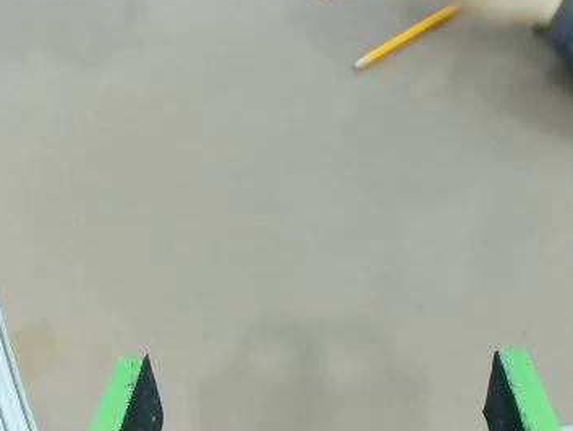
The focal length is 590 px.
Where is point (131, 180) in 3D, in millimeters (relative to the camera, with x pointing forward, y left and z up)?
(472, 127, 28)

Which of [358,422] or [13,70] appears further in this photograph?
[13,70]

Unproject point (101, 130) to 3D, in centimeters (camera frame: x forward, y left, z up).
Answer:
(48.4, 16.0, 7.2)

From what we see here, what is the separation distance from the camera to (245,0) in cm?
51.6

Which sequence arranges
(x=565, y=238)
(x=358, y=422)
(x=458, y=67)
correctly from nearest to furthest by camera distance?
(x=358, y=422) → (x=565, y=238) → (x=458, y=67)

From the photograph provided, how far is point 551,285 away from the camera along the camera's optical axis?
44.3 cm

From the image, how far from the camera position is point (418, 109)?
1.591 ft

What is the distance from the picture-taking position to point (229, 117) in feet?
1.592

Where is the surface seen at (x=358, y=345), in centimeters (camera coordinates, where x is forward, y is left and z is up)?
(43.5, -5.4, -9.9)

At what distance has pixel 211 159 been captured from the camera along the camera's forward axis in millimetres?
476

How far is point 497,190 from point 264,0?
269 mm

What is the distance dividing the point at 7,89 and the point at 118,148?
0.442 feet

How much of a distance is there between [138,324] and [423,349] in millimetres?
219

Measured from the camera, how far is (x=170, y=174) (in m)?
0.473

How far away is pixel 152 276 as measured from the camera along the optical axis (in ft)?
1.481

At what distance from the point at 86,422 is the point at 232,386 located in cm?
12.0

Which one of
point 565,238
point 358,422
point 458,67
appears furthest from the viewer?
point 458,67

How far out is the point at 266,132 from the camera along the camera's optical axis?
0.481 metres

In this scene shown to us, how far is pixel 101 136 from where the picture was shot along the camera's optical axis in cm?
48.3

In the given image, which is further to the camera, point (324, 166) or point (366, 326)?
point (324, 166)

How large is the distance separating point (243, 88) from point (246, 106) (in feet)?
0.056

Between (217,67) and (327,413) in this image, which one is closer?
(327,413)

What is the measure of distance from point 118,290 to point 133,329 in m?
0.033
